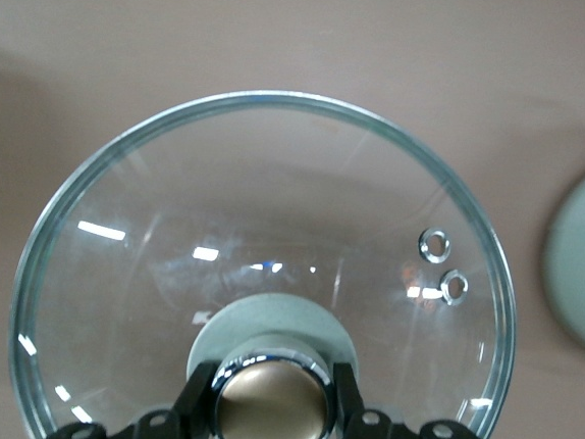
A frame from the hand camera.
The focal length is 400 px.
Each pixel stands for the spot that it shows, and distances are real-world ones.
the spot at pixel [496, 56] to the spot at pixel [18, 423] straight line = 74.9 cm
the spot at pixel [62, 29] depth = 43.7 cm
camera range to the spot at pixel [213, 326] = 15.8 cm
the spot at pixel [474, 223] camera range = 18.8 cm
